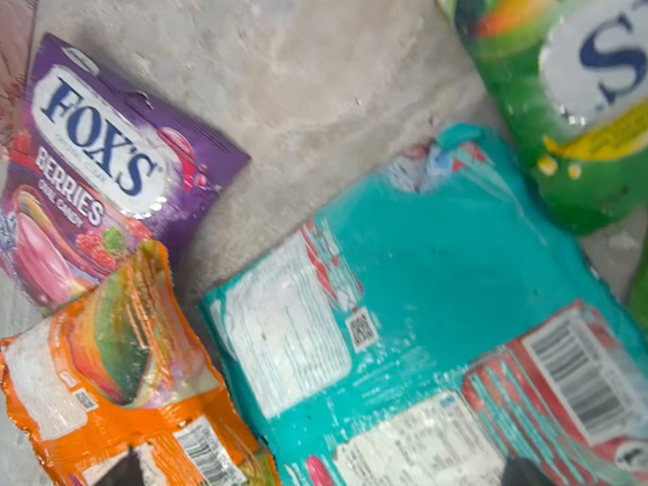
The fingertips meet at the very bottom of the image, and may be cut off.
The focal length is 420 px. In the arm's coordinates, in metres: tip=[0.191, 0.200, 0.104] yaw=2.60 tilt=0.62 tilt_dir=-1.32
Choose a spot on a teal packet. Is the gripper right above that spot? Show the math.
Teal packet: pixel (426, 337)
Spot straight below the gripper: (397, 388)
Offset right in the picture ≈ 0.010 m
Offset up in the picture ≈ 0.018 m
Picture right, in the arm's axes = (cos(yaw), sin(yaw)) = (cos(2.60), sin(2.60)) = (-0.857, 0.516)
Picture up, in the arm's axes = (-sin(yaw), cos(yaw)) = (-0.516, -0.857)
Move = offset right * picture right + offset up * picture up = 0.010 * (-0.857, 0.516) + 0.018 * (-0.516, -0.857) = (-0.018, -0.010) m
Target = tip + move = (0.191, 0.200) + (-0.018, -0.010) = (0.173, 0.190) m
Distance to move = sqrt((-0.018)^2 + (-0.010)^2) = 0.021 m
Lined up (within 0.02 m)? 0.021 >= 0.02, so no
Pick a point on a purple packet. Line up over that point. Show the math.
Purple packet: pixel (118, 171)
Spot straight below the gripper: (397, 388)
Offset right in the picture ≈ -0.137 m
Offset up in the picture ≈ 0.076 m
Picture right, in the arm's axes = (cos(yaw), sin(yaw)) = (cos(2.60), sin(2.60)) = (-0.857, 0.516)
Picture up, in the arm's axes = (-sin(yaw), cos(yaw)) = (-0.516, -0.857)
Move = offset right * picture right + offset up * picture up = -0.137 * (-0.857, 0.516) + 0.076 * (-0.516, -0.857) = (0.078, -0.136) m
Target = tip + move = (0.191, 0.200) + (0.078, -0.136) = (0.269, 0.064) m
Distance to move = sqrt(0.078^2 + (-0.136)^2) = 0.157 m
Lined up before the move (within 0.02 m)? 0.157 >= 0.02, so no
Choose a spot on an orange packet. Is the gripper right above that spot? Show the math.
Orange packet: pixel (114, 382)
Spot straight below the gripper: (397, 388)
Offset right in the picture ≈ -0.124 m
Offset up in the picture ≈ -0.013 m
Picture right, in the arm's axes = (cos(yaw), sin(yaw)) = (cos(2.60), sin(2.60)) = (-0.857, 0.516)
Picture up, in the arm's axes = (-sin(yaw), cos(yaw)) = (-0.516, -0.857)
Move = offset right * picture right + offset up * picture up = -0.124 * (-0.857, 0.516) + (-0.013) * (-0.516, -0.857) = (0.113, -0.053) m
Target = tip + move = (0.191, 0.200) + (0.113, -0.053) = (0.304, 0.147) m
Distance to move = sqrt(0.113^2 + (-0.053)^2) = 0.125 m
Lined up (within 0.02 m)? 0.125 >= 0.02, so no
